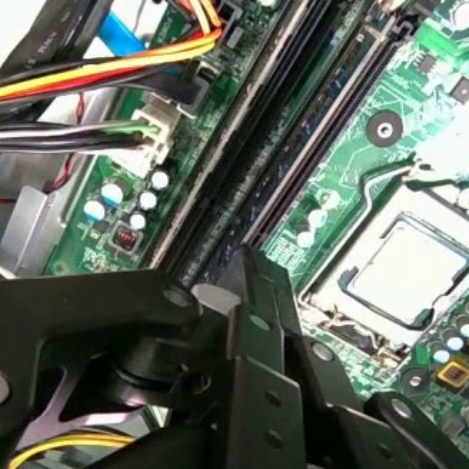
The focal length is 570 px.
Q: If the image were mirrored left to right before planning, on which side, left or right, would the motherboard at (452,182) appear?
[1] left
[2] right
A: [1] left
Q: Which vertical edge of the picture, left or right, is furthest from the CPU socket at (405,263)?
[1] left
[2] right
A: [1] left
